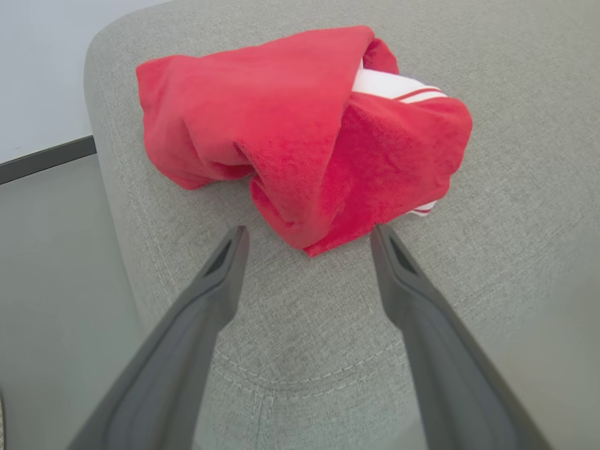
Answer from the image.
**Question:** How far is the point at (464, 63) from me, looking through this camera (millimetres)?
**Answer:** 287 mm.

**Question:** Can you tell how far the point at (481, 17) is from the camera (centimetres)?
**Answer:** 34.2 cm.

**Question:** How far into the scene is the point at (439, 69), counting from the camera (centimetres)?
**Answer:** 27.7 cm.

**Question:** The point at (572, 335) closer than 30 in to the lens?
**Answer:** Yep.

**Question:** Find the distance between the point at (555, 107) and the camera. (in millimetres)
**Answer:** 265 mm.

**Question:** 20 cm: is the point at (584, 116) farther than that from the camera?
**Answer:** Yep.

